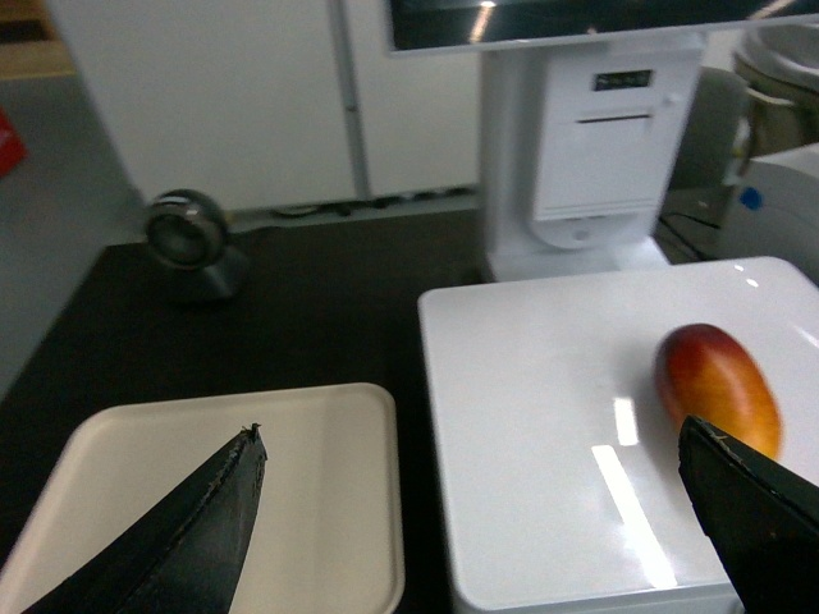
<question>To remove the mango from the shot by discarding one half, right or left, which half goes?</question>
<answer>Right.</answer>
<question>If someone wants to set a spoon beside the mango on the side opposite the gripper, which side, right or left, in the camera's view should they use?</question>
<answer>Right.</answer>
